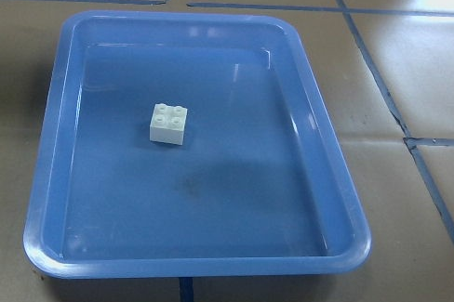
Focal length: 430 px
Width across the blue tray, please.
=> Close to 264 millimetres.
